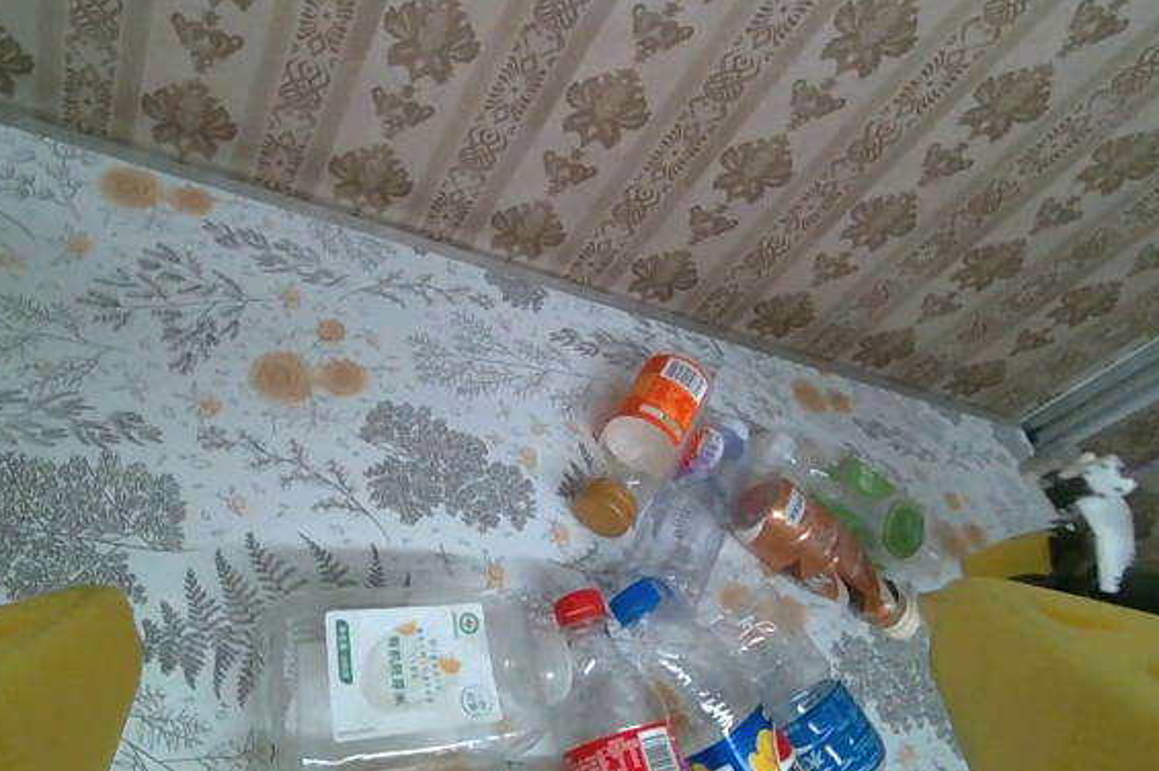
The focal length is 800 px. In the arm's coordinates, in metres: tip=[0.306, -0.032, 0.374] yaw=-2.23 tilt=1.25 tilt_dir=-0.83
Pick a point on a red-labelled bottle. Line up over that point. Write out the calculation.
Red-labelled bottle: pixel (618, 737)
Spot straight below the gripper: below the picture
Offset right in the picture ≈ 0.199 m
Offset up in the picture ≈ 0.090 m
Picture right, in the arm's axes = (cos(yaw), sin(yaw)) = (cos(-2.23), sin(-2.23)) = (-0.612, -0.790)
Picture up, in the arm's axes = (-sin(yaw), cos(yaw)) = (0.790, -0.612)
Move = offset right × picture right + offset up × picture up = 0.199 × (-0.612, -0.790) + 0.090 × (0.790, -0.612) = (-0.051, -0.212) m
Goal = tip + move = (0.306, -0.032) + (-0.051, -0.212) = (0.255, -0.244) m
Length of the move = √((-0.051)² + (-0.212)²) = 0.218 m
Lined up already (within 0.02 m)? 0.218 ≥ 0.02, so no
